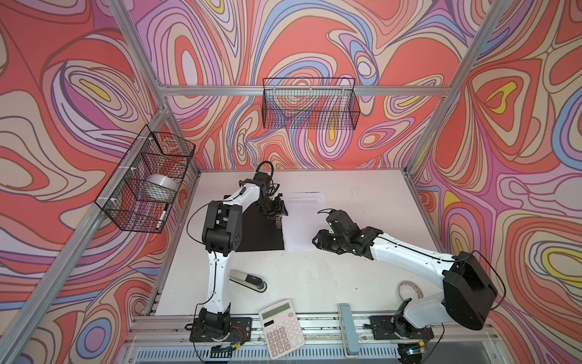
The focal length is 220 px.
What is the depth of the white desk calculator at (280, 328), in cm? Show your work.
Edges: (263, 334), (298, 323)
Physical span ~ 11.7 cm
Span in the image = sqrt((298 - 263)**2 + (334 - 323)**2) = 37 px
Distance = focal length * physical span / span in the image = 220 * 11.7 / 37 = 69.6 cm
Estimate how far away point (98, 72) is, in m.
0.65
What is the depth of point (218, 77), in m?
0.91
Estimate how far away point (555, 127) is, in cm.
56.9
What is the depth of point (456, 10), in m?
0.75
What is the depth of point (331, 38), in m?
0.82
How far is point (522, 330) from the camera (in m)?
0.66
